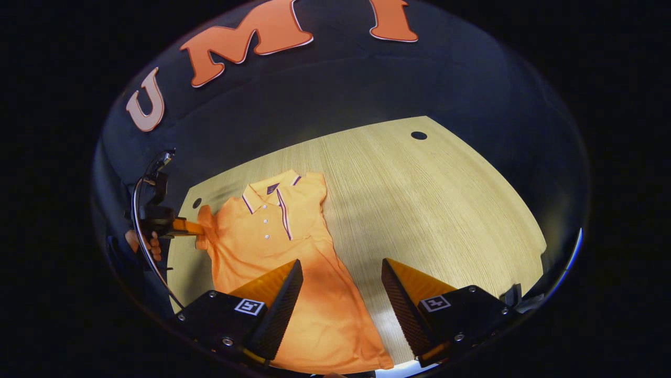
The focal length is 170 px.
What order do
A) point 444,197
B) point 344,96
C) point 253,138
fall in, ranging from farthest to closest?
1. point 253,138
2. point 344,96
3. point 444,197

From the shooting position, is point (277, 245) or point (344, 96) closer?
point (277, 245)

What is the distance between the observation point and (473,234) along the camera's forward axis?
0.732ft

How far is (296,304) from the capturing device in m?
0.21

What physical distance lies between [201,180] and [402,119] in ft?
2.88

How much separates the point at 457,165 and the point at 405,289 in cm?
39.2

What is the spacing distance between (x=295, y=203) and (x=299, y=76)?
369 mm

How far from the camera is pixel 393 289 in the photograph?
10.2cm

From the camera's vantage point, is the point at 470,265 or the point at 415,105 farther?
the point at 415,105

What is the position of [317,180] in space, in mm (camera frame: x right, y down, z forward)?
(-44, -32, 386)

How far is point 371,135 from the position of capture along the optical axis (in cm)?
50.0

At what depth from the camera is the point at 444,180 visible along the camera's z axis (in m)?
0.32

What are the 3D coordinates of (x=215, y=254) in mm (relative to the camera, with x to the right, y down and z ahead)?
(-292, 167, 301)

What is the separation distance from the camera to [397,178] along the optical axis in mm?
356

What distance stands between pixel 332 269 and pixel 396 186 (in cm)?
22.5

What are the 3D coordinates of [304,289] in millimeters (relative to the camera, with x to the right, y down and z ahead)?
(-52, 179, 231)

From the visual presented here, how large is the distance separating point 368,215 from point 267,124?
0.43 m

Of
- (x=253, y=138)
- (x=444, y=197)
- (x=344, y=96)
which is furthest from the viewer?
(x=253, y=138)

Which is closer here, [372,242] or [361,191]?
[372,242]

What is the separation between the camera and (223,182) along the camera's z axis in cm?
50.8

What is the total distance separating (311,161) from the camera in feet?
1.53

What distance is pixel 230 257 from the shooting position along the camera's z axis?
0.961 feet

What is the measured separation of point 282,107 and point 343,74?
0.667ft
